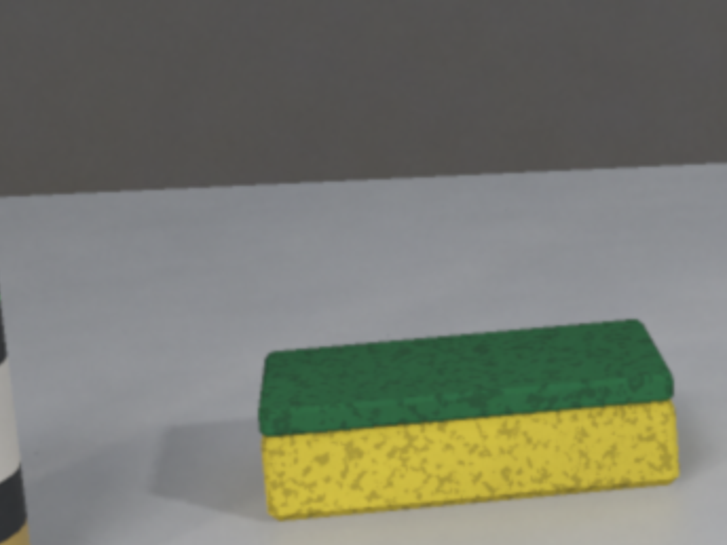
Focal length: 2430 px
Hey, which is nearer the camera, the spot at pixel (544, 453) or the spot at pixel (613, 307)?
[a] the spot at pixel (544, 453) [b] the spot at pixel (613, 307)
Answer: [a]
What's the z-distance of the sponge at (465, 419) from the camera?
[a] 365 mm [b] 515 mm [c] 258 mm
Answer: [b]
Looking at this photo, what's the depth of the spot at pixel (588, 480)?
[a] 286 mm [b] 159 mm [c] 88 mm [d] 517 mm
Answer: [d]
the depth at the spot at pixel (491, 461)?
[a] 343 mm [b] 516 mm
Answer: [b]
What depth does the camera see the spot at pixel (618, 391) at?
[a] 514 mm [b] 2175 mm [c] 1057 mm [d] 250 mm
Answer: [a]
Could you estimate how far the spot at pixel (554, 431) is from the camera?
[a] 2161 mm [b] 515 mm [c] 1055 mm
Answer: [b]
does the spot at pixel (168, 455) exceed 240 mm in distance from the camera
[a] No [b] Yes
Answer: [b]
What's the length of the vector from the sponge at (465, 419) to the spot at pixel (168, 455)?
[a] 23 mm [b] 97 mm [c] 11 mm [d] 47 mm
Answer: [b]
